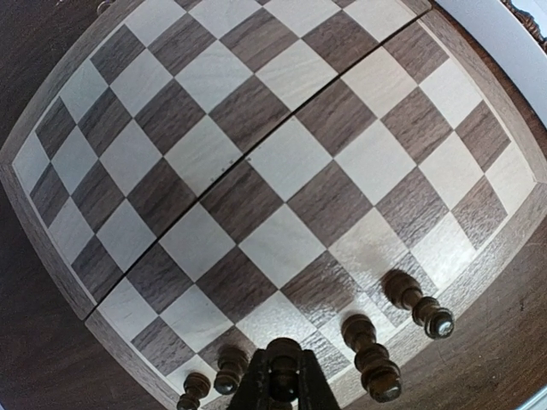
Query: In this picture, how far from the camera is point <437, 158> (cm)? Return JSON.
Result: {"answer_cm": 13.0}
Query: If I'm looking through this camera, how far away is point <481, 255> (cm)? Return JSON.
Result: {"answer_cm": 13.3}
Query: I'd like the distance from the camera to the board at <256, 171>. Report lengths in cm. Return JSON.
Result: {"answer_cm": 13.4}
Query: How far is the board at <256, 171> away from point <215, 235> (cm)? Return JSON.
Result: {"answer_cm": 3.7}
